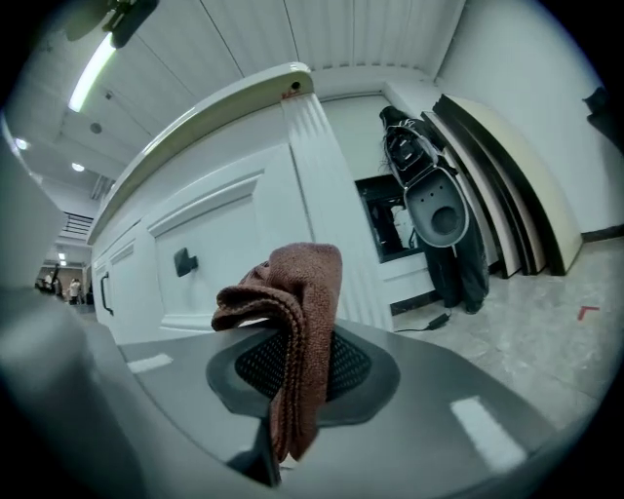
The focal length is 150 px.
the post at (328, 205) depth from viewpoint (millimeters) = 134
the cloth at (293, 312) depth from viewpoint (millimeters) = 76
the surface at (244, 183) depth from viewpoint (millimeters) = 146
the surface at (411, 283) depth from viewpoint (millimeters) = 1007
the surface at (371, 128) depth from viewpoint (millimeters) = 1346
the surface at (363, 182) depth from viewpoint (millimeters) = 1316
